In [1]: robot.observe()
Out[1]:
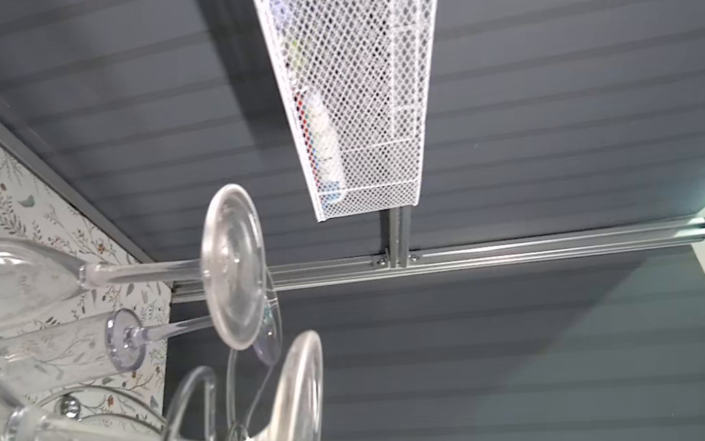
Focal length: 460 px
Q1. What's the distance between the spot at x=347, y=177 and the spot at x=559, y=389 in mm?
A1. 553 mm.

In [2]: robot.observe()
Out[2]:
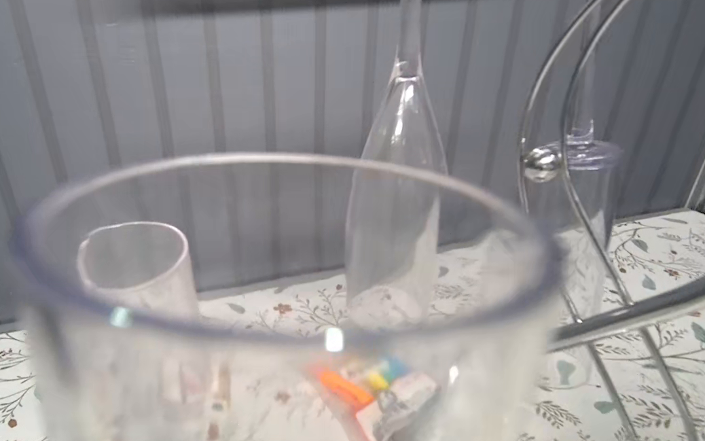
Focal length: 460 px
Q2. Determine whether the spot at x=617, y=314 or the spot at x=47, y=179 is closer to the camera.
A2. The spot at x=617, y=314.

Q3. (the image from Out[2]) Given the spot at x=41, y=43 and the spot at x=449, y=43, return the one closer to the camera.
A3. The spot at x=41, y=43.

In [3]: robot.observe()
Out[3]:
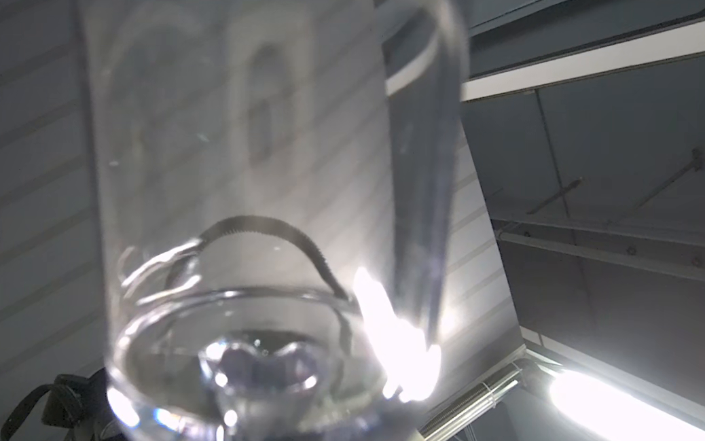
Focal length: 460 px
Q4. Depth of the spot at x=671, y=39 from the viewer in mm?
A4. 1731 mm.

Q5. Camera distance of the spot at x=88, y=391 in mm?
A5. 201 mm.

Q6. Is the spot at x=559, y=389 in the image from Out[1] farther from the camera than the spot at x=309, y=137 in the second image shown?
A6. Yep.

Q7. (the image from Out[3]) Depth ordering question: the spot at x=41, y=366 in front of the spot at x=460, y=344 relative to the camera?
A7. Yep.

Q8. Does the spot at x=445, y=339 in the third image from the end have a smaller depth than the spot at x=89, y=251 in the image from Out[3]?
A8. Nope.

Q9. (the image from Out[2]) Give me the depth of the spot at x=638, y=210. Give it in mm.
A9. 772 mm.

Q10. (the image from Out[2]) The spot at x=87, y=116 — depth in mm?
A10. 424 mm.

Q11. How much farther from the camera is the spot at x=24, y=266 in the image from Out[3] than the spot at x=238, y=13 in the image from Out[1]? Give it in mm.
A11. 69 mm.

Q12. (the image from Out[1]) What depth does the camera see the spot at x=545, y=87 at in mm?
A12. 572 mm.

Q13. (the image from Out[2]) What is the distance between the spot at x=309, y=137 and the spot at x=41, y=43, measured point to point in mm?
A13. 281 mm.

